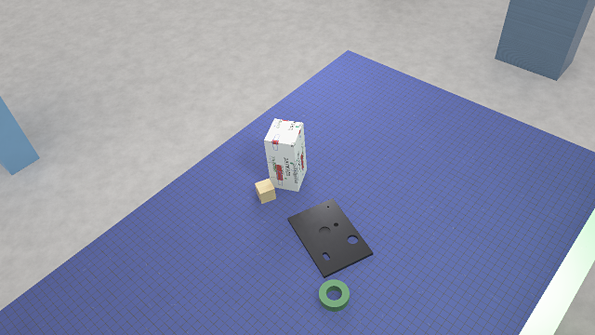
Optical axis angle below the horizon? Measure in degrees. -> About 46°.
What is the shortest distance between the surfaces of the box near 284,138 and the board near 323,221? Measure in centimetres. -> About 6 centimetres.
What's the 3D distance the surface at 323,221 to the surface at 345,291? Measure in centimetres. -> About 19 centimetres.
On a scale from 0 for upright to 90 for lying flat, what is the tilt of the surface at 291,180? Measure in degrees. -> About 0°.
